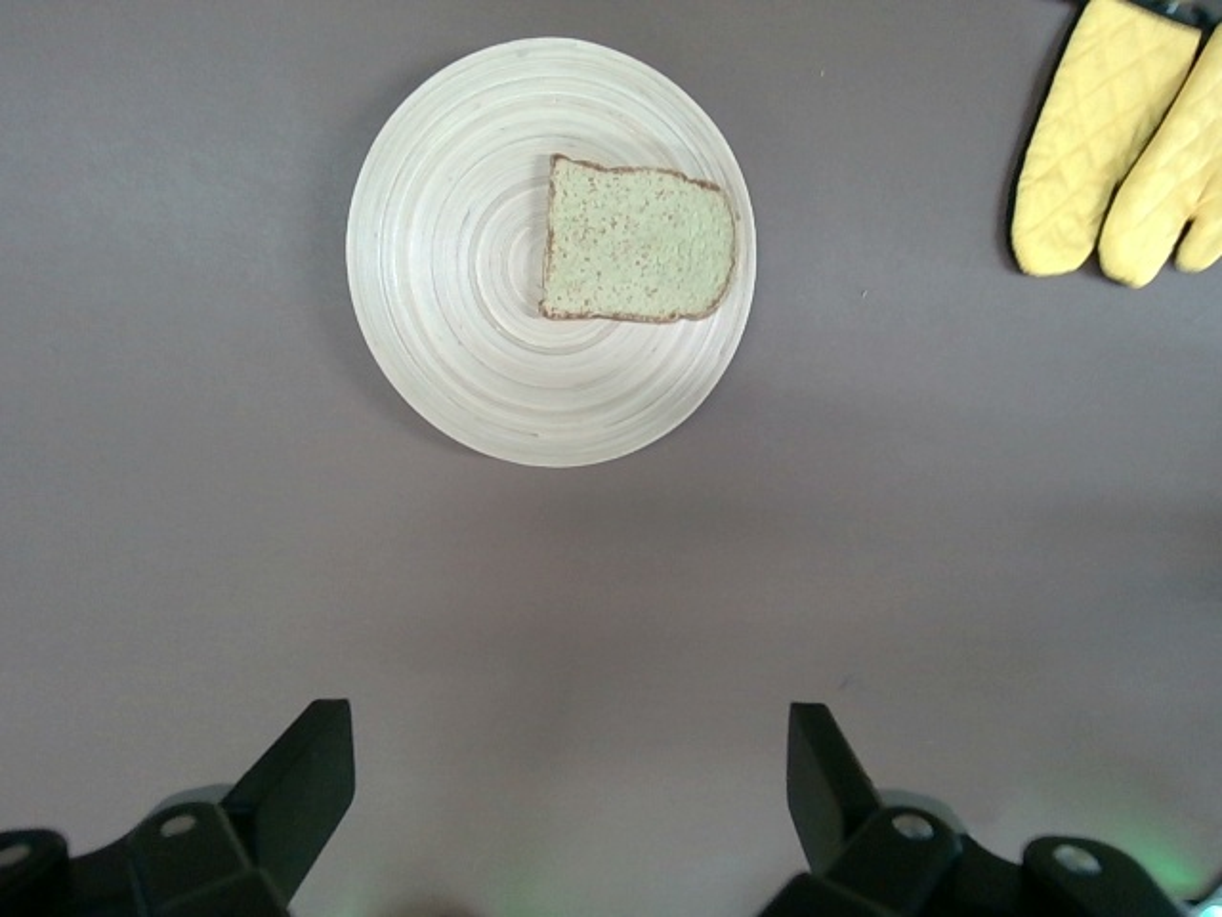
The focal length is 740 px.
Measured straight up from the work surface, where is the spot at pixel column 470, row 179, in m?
0.017
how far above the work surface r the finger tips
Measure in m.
0.446
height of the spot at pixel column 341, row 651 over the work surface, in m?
0.000
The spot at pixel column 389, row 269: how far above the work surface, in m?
0.028
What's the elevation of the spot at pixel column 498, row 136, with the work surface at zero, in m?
0.020
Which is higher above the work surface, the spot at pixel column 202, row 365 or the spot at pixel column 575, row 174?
spot at pixel column 575, row 174
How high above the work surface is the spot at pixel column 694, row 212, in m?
0.047
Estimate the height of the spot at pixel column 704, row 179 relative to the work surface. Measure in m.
0.047
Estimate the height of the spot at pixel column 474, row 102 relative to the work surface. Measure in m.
0.030
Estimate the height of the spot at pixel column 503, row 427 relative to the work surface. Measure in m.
0.029
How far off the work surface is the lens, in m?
0.590
